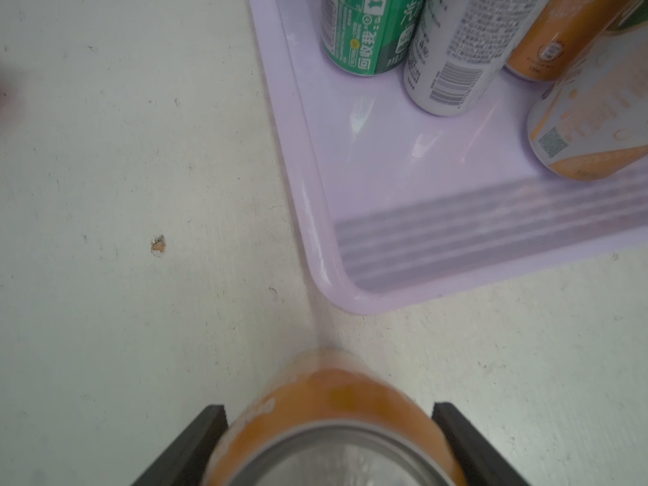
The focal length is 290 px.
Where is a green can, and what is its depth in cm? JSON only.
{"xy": [371, 4], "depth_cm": 15.6}
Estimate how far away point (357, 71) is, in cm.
19.7
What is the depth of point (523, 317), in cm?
17.7
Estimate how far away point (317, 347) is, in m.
0.169
